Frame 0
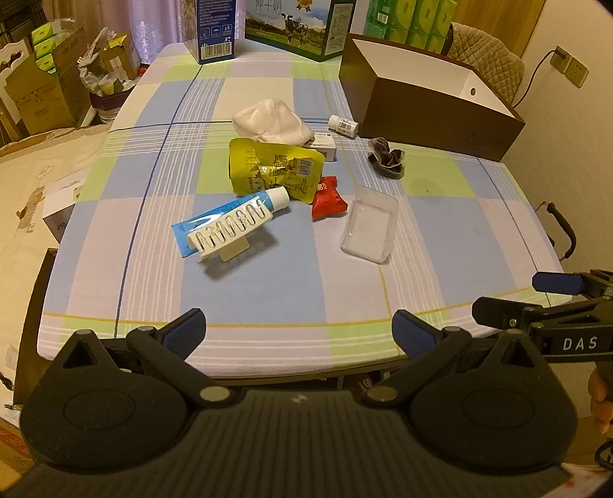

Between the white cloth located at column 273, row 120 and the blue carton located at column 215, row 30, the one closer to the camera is the white cloth.
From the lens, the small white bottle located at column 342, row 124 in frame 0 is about 442 millimeters away.
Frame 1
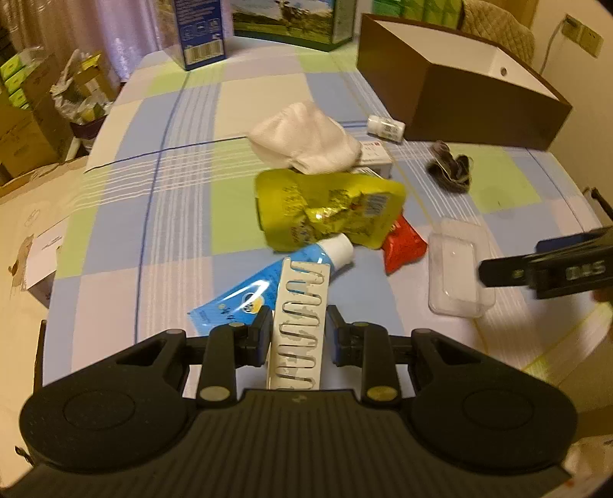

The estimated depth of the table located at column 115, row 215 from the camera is 275 millimeters.
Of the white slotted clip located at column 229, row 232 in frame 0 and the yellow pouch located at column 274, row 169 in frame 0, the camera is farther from the yellow pouch.
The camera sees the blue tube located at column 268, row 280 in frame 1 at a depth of 222 millimeters.
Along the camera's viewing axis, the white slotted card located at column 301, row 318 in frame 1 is 144 millimeters out.
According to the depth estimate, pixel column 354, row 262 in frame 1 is 248 millimeters from the camera.
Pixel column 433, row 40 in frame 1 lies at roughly 414 millimeters from the camera.
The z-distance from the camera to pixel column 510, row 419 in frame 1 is 41 millimeters.
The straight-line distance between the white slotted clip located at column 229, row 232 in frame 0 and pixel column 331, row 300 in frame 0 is 126 millimeters.
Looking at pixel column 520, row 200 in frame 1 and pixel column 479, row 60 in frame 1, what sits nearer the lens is pixel column 520, row 200 in frame 1.
